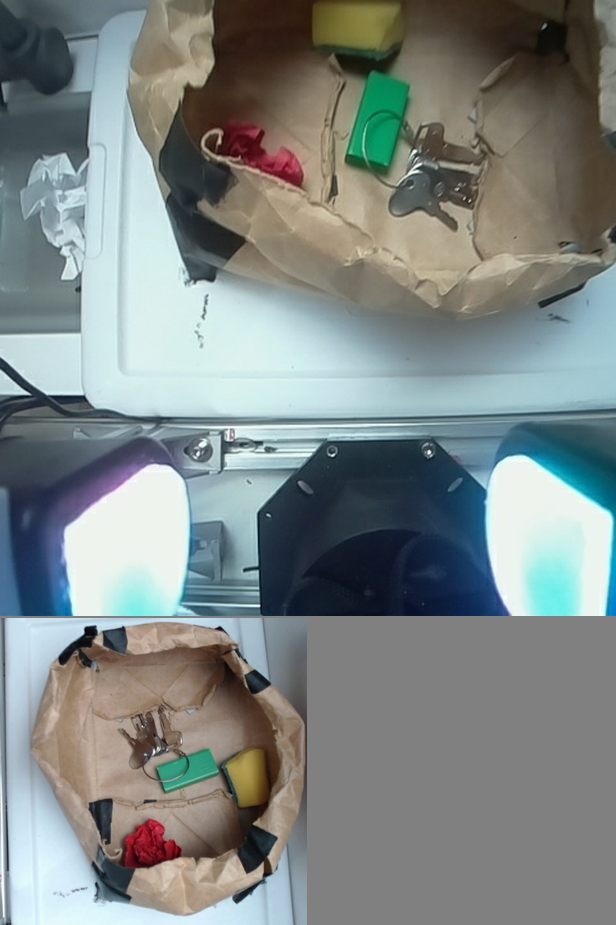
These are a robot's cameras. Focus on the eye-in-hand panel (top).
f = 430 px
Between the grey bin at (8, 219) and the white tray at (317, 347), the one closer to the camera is the white tray.
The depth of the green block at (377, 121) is 0.276 metres.
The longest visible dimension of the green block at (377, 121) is 0.064 metres.
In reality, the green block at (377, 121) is 0.030 metres wide.
